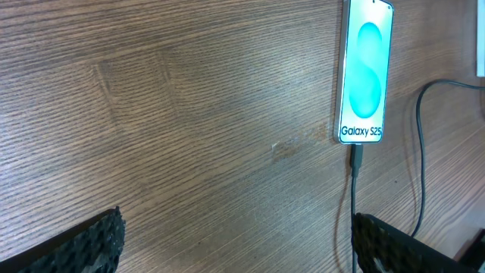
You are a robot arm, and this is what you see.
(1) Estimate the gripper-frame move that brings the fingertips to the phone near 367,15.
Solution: 12.0 cm to the right, then 7.4 cm up, then 19.0 cm forward
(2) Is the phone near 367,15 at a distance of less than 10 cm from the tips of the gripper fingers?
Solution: nope
